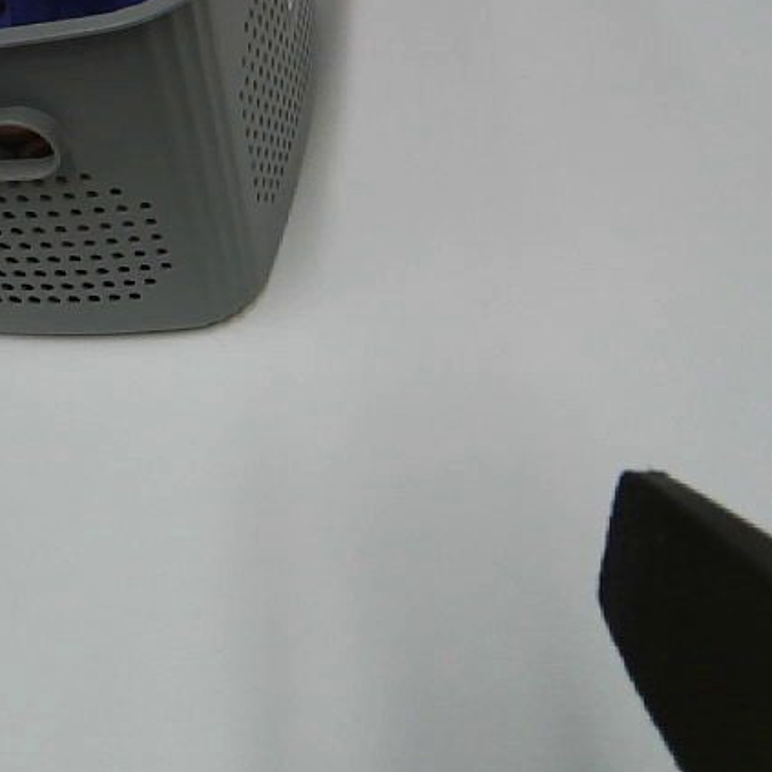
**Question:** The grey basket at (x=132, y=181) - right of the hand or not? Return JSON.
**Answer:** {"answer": false}

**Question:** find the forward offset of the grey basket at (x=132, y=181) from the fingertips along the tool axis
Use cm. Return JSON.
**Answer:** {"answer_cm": 27.4}

